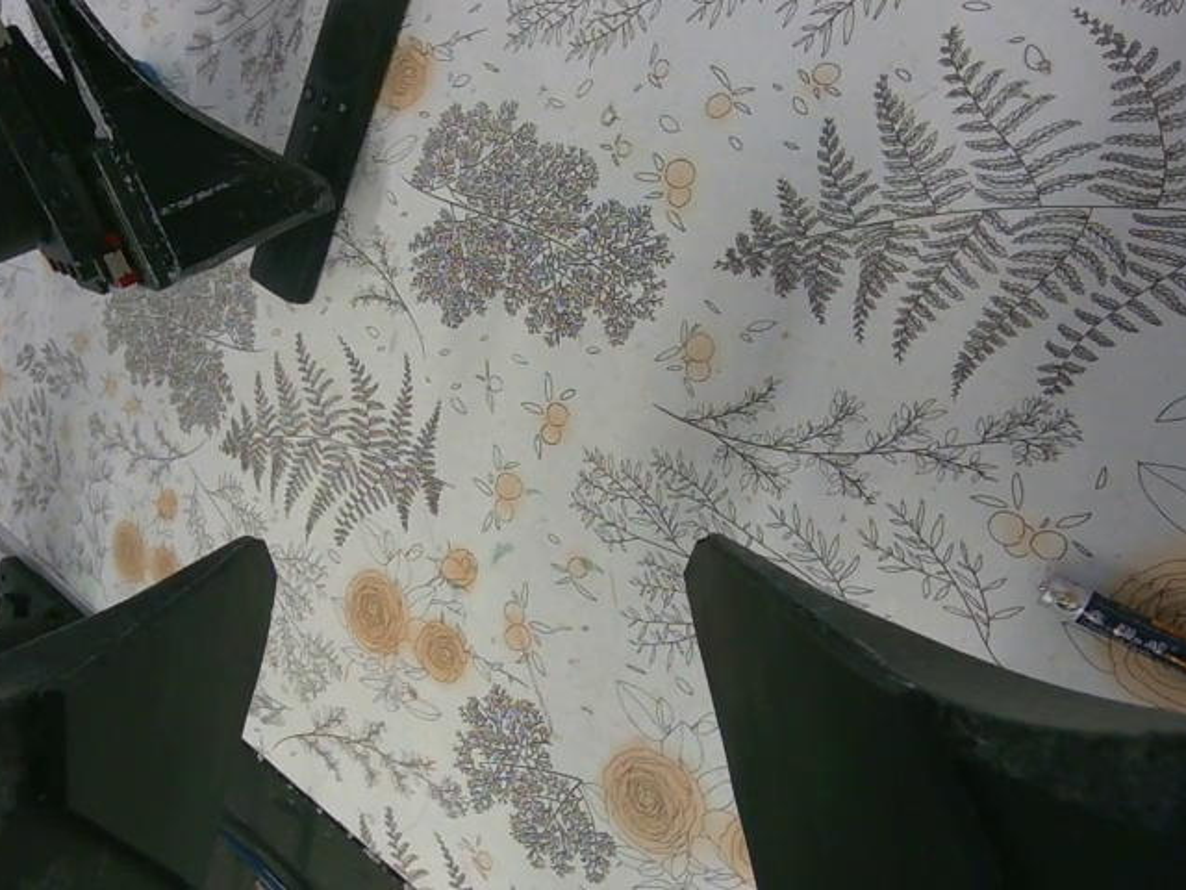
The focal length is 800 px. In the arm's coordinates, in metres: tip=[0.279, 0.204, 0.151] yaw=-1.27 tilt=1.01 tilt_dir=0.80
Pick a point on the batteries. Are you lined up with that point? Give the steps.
Batteries: pixel (1146, 633)
Where the gripper would land if lowered vertically: (751, 495)
Offset right in the image ≈ 0.102 m
Offset up in the image ≈ -0.029 m
Image right, in the arm's axes = (cos(yaw), sin(yaw)) = (cos(-1.27), sin(-1.27)) = (0.296, -0.955)
Image up, in the arm's axes = (-sin(yaw), cos(yaw)) = (0.955, 0.296)
Move = offset right × image right + offset up × image up = 0.102 × (0.296, -0.955) + (-0.029) × (0.955, 0.296) = (0.002, -0.106) m
Target = tip + move = (0.279, 0.204) + (0.002, -0.106) = (0.281, 0.098) m
Length of the move = √(0.002² + (-0.106)²) = 0.106 m
Lined up (within 0.02 m)? 0.106 ≥ 0.02, so no
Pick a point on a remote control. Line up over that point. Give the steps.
Remote control: pixel (330, 130)
Where the gripper would land if lowered vertically: (751, 495)
Offset right in the image ≈ -0.184 m
Offset up in the image ≈ 0.156 m
Image right, in the arm's axes = (cos(yaw), sin(yaw)) = (cos(-1.27), sin(-1.27)) = (0.296, -0.955)
Image up, in the arm's axes = (-sin(yaw), cos(yaw)) = (0.955, 0.296)
Move = offset right × image right + offset up × image up = -0.184 × (0.296, -0.955) + 0.156 × (0.955, 0.296) = (0.095, 0.222) m
Target = tip + move = (0.279, 0.204) + (0.095, 0.222) = (0.374, 0.426) m
Length of the move = √(0.095² + 0.222²) = 0.241 m
Lined up before moving (within 0.02 m)? 0.241 ≥ 0.02, so no
